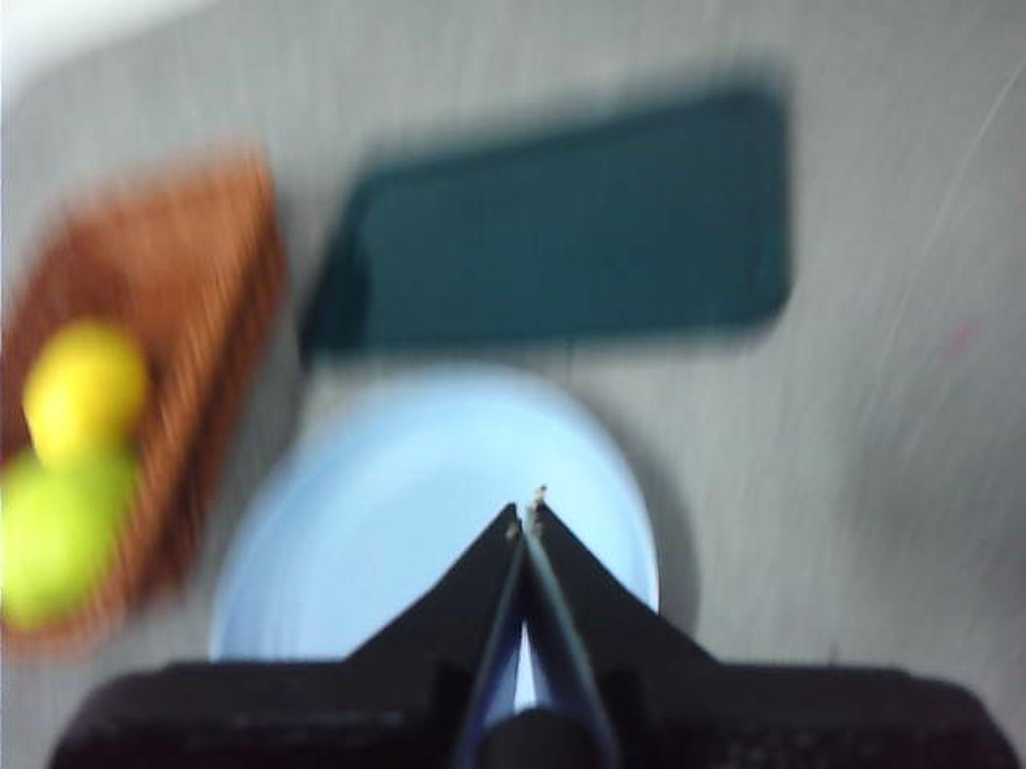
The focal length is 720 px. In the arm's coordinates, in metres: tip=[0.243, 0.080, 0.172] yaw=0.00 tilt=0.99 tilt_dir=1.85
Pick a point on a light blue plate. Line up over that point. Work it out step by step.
Light blue plate: at (364, 516)
Where the gripper would land: (704, 699)
Offset right in the picture ~ -0.149 m
Offset up in the picture ~ 0.087 m
Picture right, in the arm's axes = (cos(yaw), sin(yaw)) = (cos(0.00), sin(0.00)) = (1.000, 0.000)
Picture up, in the arm's axes = (-sin(yaw), cos(yaw)) = (0.000, 1.000)
Move = offset right * picture right + offset up * picture up = -0.149 * (1.000, 0.000) + 0.087 * (0.000, 1.000) = (-0.149, 0.087) m
New position = tip + move = (0.243, 0.080) + (-0.149, 0.087) = (0.094, 0.167) m
Distance to move = sqrt((-0.149)**2 + 0.087**2) = 0.173 m
Lined up before moving (within 0.02 m)? 0.173 >= 0.02, so no
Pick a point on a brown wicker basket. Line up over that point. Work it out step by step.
Brown wicker basket: at (172, 257)
Where the gripper would land: (704, 699)
Offset right in the picture ~ -0.309 m
Offset up in the picture ~ 0.282 m
Picture right, in the arm's axes = (cos(yaw), sin(yaw)) = (cos(0.00), sin(0.00)) = (1.000, 0.000)
Picture up, in the arm's axes = (-sin(yaw), cos(yaw)) = (0.000, 1.000)
Move = offset right * picture right + offset up * picture up = -0.309 * (1.000, 0.000) + 0.282 * (0.000, 1.000) = (-0.309, 0.282) m
New position = tip + move = (0.243, 0.080) + (-0.309, 0.282) = (-0.066, 0.362) m
Distance to move = sqrt((-0.309)**2 + 0.282**2) = 0.418 m
Lined up before moving (within 0.02 m)? 0.418 >= 0.02, so no
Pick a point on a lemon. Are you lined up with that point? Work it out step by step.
Lemon: at (87, 383)
Where the gripper would land: (704, 699)
Offset right in the picture ~ -0.296 m
Offset up in the picture ~ 0.162 m
Picture right, in the arm's axes = (cos(yaw), sin(yaw)) = (cos(0.00), sin(0.00)) = (1.000, 0.000)
Picture up, in the arm's axes = (-sin(yaw), cos(yaw)) = (0.000, 1.000)
Move = offset right * picture right + offset up * picture up = -0.296 * (1.000, 0.000) + 0.162 * (0.000, 1.000) = (-0.296, 0.162) m
New position = tip + move = (0.243, 0.080) + (-0.296, 0.162) = (-0.053, 0.242) m
Distance to move = sqrt((-0.296)**2 + 0.162**2) = 0.337 m
Lined up (within 0.02 m)? 0.337 >= 0.02, so no
